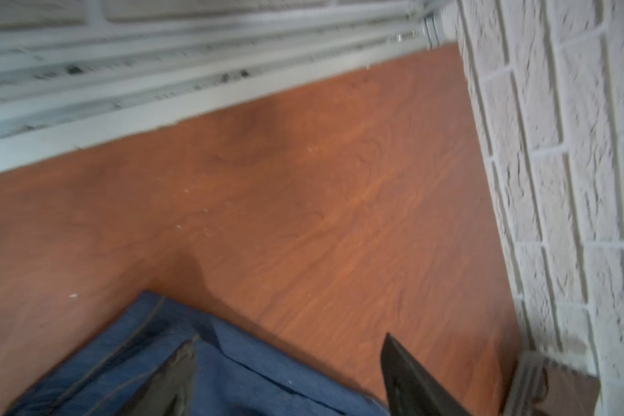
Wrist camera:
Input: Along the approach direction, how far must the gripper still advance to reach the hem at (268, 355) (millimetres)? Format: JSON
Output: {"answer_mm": 64}
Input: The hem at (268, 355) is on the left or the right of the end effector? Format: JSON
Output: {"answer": "left"}
